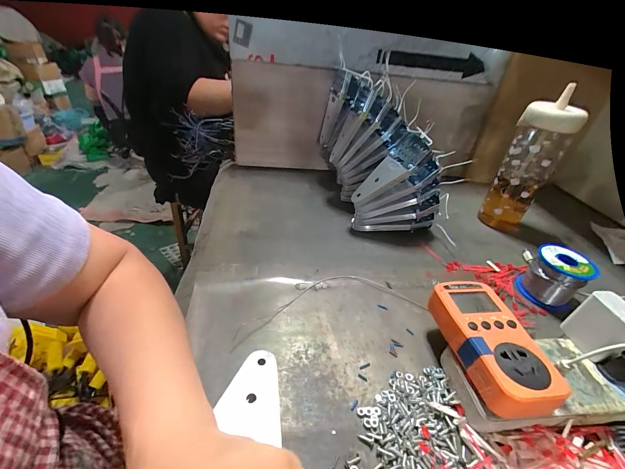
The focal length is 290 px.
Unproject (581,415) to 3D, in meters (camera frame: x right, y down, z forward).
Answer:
(0.234, 0.157, 0.255)

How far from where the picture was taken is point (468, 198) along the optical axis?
617 mm

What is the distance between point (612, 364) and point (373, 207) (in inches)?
12.41

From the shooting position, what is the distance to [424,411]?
267mm

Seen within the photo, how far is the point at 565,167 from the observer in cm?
68.2

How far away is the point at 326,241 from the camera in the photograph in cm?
46.7

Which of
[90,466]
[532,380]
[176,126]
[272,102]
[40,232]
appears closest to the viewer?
[40,232]

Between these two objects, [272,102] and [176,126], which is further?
[176,126]

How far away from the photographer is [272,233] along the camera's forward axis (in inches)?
17.78

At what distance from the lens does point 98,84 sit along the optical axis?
1.73 metres

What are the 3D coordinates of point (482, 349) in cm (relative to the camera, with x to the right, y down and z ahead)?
(14.9, 10.1, 25.8)

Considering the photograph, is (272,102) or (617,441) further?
(272,102)

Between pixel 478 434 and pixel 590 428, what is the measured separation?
0.11 meters

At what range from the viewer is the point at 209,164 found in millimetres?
737

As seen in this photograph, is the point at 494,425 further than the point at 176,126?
No

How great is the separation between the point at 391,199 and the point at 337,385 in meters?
0.28

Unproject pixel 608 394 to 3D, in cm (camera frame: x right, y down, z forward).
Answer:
(27.2, 14.7, 27.0)

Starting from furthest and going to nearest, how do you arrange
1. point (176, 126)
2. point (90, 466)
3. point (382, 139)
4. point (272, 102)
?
point (176, 126)
point (272, 102)
point (382, 139)
point (90, 466)

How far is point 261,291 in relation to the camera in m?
0.36

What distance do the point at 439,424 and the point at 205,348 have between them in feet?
0.78

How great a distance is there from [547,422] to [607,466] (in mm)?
51

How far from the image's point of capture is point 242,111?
27.67 inches

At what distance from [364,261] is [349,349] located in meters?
0.16
